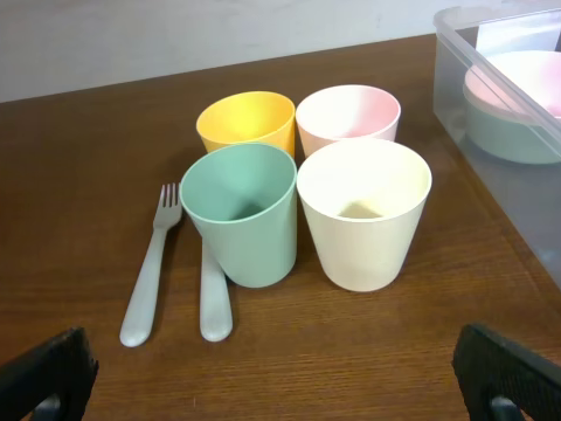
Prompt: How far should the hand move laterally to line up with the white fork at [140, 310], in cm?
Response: left by 9.8 centimetres

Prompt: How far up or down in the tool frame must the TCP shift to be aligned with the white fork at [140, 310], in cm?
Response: down by 11.1 centimetres

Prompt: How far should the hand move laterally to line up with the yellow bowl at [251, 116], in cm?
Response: left by 2.3 centimetres

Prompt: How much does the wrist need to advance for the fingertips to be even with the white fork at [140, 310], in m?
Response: 0.142 metres

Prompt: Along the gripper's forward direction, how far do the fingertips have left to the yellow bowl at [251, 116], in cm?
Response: 26.2 centimetres

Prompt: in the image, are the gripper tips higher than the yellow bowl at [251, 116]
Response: no

